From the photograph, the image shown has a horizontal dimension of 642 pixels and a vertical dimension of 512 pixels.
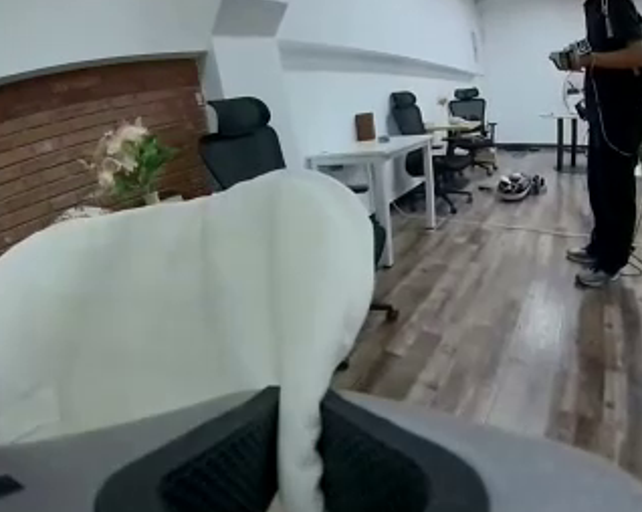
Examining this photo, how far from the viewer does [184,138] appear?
1.369 metres

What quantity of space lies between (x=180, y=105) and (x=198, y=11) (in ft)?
1.548

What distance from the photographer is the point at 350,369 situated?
1239 millimetres

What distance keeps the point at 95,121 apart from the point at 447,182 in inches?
122.09

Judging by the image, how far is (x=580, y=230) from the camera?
1949mm

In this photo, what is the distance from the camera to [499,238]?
6.800 ft

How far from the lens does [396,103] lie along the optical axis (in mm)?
2717

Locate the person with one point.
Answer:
[610, 105]

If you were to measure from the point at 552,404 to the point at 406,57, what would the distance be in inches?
119.27

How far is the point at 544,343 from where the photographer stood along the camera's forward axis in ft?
3.769

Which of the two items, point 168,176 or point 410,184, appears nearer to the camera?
point 168,176

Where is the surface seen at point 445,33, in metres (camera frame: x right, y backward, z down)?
(1.666, -3.258, -2.883)

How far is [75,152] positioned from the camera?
99.7 cm

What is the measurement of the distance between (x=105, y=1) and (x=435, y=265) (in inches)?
87.49

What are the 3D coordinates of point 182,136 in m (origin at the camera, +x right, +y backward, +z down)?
(-0.689, -1.358, -0.600)

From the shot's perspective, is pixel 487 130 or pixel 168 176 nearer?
pixel 168 176

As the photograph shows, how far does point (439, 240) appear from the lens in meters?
2.197

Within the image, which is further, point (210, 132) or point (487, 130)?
point (487, 130)
